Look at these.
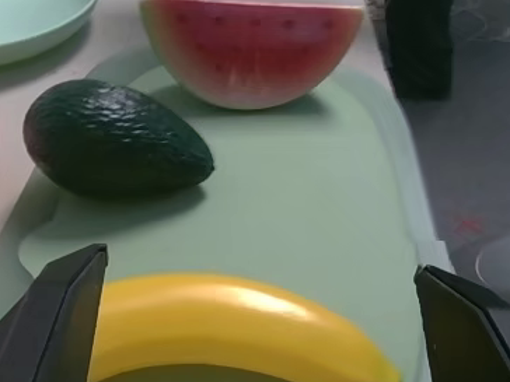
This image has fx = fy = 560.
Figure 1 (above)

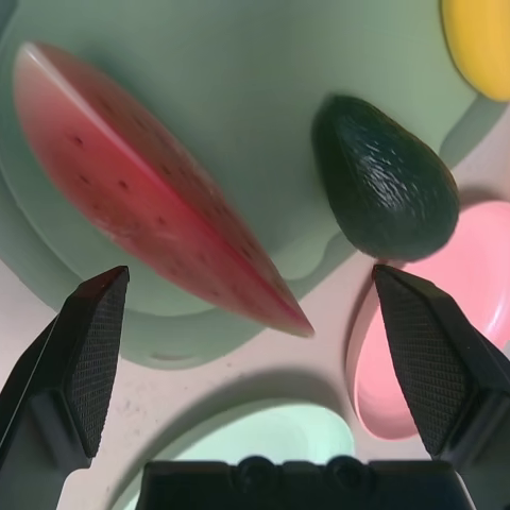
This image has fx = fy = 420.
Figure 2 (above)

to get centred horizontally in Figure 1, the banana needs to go right.
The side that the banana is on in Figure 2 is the right.
